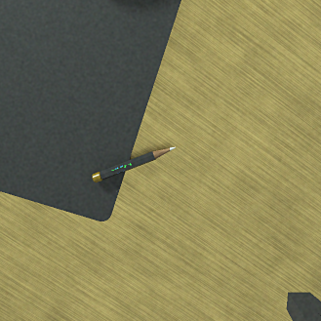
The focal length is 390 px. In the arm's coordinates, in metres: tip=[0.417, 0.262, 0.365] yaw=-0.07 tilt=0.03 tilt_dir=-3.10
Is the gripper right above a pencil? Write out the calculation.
Pencil: at (129, 165)
Going straight down, the gripper lands at: (144, 96)
Error right in the picture ≈ -0.015 m
Error up in the picture ≈ -0.070 m
Picture right, in the arm's axes = (cos(yaw), sin(yaw)) = (cos(-0.07), sin(-0.07)) = (0.998, -0.070)
Picture up, in the arm's axes = (-sin(yaw), cos(yaw)) = (0.070, 0.998)
Move = error right * picture right + error up * picture up = -0.015 * (0.998, -0.070) + (-0.070) * (0.070, 0.998) = (-0.020, -0.069) m
Target = tip + move = (0.417, 0.262) + (-0.020, -0.069) = (0.397, 0.193) m
Length of the move = sqrt((-0.020)^2 + (-0.069)^2) = 0.072 m
Lined up (within 0.02 m)? 0.072 >= 0.02, so no
